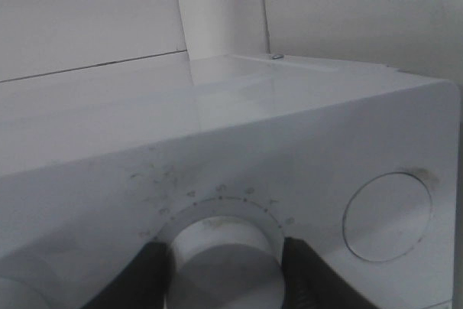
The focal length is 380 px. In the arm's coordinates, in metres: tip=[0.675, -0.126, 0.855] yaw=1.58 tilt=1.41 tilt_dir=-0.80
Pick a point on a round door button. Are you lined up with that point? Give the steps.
Round door button: pixel (386, 218)
Going straight down, the gripper lands at: (222, 267)
Error right in the picture ~ -0.007 m (measured parallel to the ground, though from here the point appears right of the landing spot)
Error up in the picture ~ -0.012 m (measured parallel to the ground, though from here the point appears above the landing spot)
Picture right, in the arm's axes = (cos(yaw), sin(yaw)) = (cos(1.58), sin(1.58)) = (-0.009, 1.000)
Picture up, in the arm's axes = (-sin(yaw), cos(yaw)) = (-1.000, -0.009)
Move = error right * picture right + error up * picture up = -0.007 * (-0.009, 1.000) + (-0.012) * (-1.000, -0.009) = (0.012, -0.007) m
New position = tip + move = (0.675, -0.126) + (0.012, -0.007) = (0.687, -0.133) m
Length of the move = sqrt(0.012**2 + (-0.007)**2) = 0.014 m
Lined up (within 0.02 m)? 0.014 < 0.02, so yes
